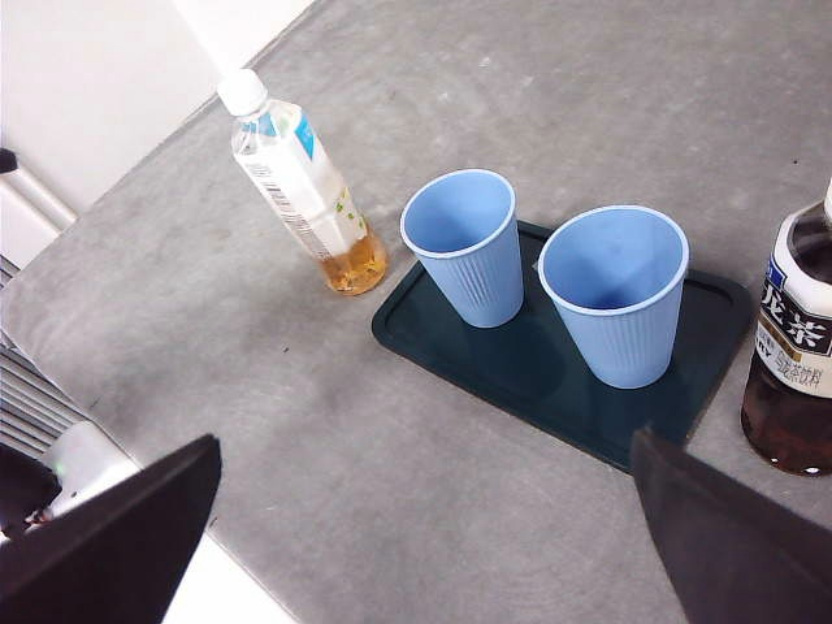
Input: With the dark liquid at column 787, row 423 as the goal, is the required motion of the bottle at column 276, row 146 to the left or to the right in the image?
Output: right
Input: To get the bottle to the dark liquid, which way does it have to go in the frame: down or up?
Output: down
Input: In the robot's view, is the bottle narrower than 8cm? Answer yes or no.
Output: yes
